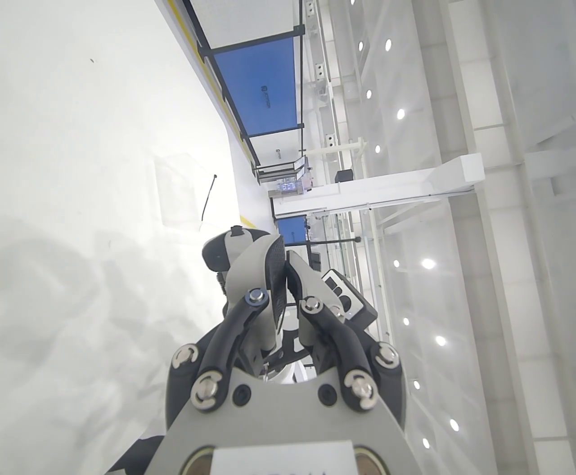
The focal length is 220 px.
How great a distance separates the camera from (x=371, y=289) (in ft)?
16.401

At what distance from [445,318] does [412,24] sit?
4806 mm

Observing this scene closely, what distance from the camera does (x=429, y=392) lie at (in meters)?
3.818

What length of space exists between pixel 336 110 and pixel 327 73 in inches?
30.58

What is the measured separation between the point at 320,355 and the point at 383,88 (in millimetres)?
5352

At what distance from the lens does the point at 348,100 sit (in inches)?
180.81

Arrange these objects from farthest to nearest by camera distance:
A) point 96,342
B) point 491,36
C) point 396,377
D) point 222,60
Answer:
point 491,36, point 222,60, point 96,342, point 396,377

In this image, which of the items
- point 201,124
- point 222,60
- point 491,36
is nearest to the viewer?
point 201,124

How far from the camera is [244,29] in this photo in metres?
1.714

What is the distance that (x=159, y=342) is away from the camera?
0.229 m

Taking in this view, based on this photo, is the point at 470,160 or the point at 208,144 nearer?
the point at 208,144

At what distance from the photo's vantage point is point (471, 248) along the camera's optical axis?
300.3 cm

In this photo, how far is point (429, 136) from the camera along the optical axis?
10.584 feet

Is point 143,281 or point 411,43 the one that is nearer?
point 143,281

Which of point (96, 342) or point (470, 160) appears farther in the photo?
point (470, 160)

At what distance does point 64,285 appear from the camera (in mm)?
146

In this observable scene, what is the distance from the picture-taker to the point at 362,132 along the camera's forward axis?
4.579 meters

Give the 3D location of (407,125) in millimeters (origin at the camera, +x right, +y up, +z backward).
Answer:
(2160, 2230, -3566)

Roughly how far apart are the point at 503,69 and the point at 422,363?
15.583 feet

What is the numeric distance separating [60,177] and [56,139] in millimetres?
31

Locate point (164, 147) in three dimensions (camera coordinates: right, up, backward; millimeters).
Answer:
(-176, 151, -294)

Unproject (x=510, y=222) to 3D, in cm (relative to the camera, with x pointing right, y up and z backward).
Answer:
(294.7, 38.4, -257.5)

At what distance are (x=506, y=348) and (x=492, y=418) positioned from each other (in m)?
1.195
